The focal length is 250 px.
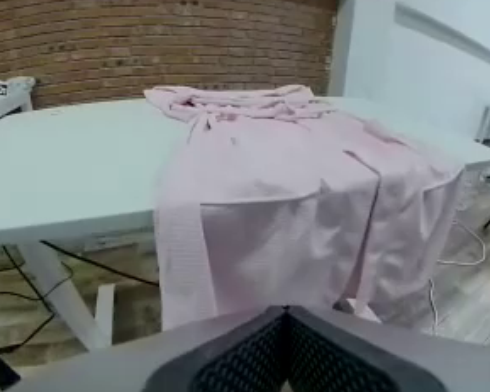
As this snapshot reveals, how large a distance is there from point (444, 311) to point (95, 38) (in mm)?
2274

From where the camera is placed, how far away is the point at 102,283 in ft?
3.415

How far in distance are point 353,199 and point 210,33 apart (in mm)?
1578

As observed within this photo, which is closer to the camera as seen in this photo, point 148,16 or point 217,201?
point 217,201

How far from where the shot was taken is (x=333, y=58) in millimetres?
1752

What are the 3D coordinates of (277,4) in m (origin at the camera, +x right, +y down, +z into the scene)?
(0.182, -1.283, 1.452)

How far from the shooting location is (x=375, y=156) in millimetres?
326

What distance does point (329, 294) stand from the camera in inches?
14.00

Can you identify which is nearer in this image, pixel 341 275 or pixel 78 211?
pixel 78 211

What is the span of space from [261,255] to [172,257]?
3.64 inches

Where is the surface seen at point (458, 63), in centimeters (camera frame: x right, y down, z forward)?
(252.9, -160.1, 221.6)

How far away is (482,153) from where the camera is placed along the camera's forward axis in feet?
1.329

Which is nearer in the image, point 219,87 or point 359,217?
point 359,217

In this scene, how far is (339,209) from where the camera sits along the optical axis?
28.3cm

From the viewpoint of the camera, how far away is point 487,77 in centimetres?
250.4

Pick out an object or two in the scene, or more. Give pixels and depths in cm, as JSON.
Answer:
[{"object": "garment", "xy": [282, 184], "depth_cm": 25.3}]

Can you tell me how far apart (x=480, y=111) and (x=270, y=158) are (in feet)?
14.667

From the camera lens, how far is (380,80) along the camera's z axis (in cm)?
176.4
